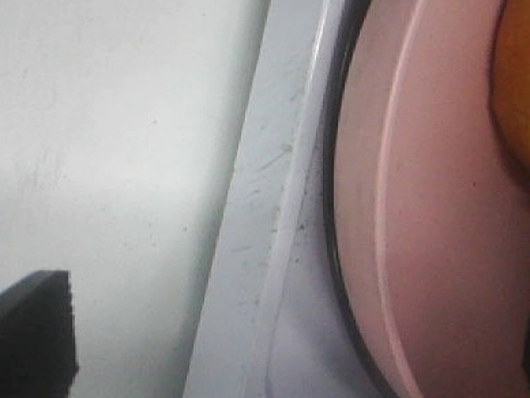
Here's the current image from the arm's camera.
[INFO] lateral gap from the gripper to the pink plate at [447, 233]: Right 5.3 cm
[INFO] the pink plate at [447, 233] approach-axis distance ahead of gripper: 10.8 cm
